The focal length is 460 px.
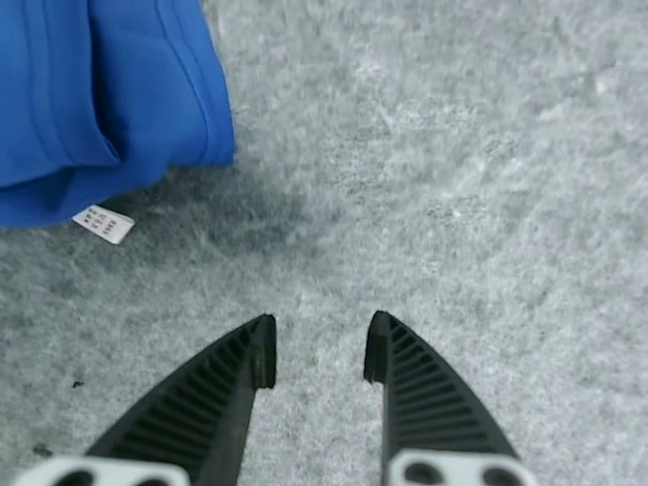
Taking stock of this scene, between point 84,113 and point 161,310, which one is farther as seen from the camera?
point 161,310

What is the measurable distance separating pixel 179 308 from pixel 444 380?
100 millimetres

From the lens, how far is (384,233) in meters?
0.15

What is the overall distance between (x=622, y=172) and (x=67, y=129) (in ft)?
0.55

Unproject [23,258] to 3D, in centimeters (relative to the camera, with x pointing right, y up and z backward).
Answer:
(-10.9, -0.6, -16.3)

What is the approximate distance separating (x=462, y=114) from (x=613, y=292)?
0.08 m

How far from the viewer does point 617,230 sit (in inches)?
5.95

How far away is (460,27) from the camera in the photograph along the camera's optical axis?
0.488ft

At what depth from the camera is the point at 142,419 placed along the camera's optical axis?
85mm

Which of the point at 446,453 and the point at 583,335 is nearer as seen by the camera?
the point at 446,453

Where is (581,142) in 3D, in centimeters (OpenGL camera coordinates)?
(8.2, 3.3, -15.0)

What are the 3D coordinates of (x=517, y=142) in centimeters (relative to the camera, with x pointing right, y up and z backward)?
(6.1, 3.3, -15.1)

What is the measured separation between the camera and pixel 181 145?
131 millimetres

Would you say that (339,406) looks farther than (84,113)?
Yes

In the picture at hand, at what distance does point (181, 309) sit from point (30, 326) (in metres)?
0.06

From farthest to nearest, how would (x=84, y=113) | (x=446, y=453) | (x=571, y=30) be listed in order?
(x=571, y=30), (x=84, y=113), (x=446, y=453)

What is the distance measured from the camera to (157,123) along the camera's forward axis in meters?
0.12

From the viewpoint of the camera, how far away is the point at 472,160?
0.15m

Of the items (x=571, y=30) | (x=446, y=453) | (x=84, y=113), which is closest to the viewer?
(x=446, y=453)

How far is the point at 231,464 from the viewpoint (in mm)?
94

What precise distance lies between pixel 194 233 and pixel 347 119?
0.07 metres

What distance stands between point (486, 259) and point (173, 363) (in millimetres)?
115

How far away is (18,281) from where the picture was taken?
0.536 feet
